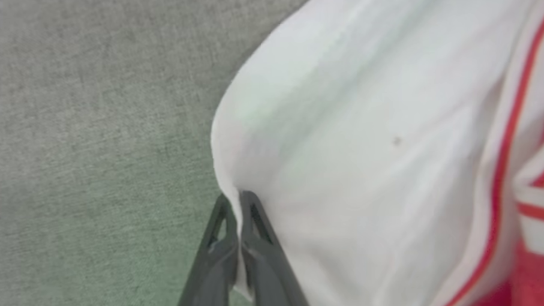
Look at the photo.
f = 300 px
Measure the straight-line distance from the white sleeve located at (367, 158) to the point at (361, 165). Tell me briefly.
About 0.3cm apart.
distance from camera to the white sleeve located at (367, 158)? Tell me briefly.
The white sleeve located at (367, 158) sits about 9.3cm away.
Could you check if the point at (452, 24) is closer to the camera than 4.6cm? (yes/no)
no
